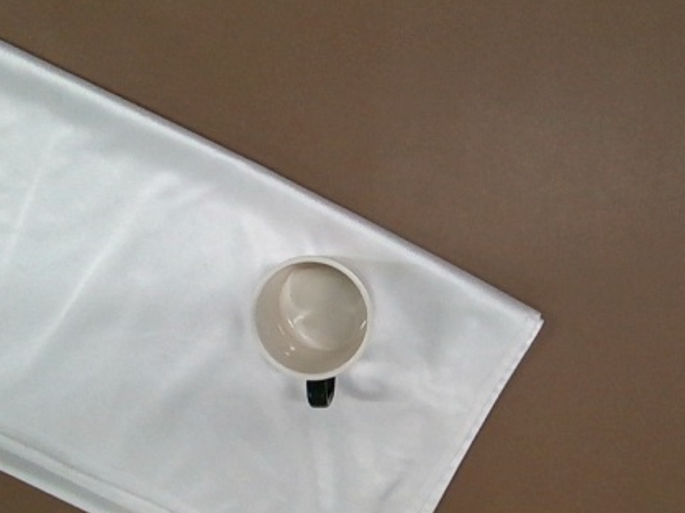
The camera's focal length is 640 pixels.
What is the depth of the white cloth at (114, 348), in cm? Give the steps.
Real size ≈ 36.1 cm
Edges: (47, 490), (213, 145)
Size in pixels = √((213 - 47)² + (490 - 145)²) = 383 px
Depth = focal length · real size / size in pixels = 640 · 36.1 / 383 = 60.3 cm
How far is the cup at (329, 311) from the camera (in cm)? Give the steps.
Real size ≈ 10.5 cm
Edges: (272, 363), (361, 283)
Size in pixels = √((361 - 272)² + (363 - 283)²) = 120 px
Depth = focal length · real size / size in pixels = 640 · 10.5 / 120 = 56.0 cm
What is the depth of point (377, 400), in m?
0.58
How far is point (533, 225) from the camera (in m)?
0.55
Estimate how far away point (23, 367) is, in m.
0.58
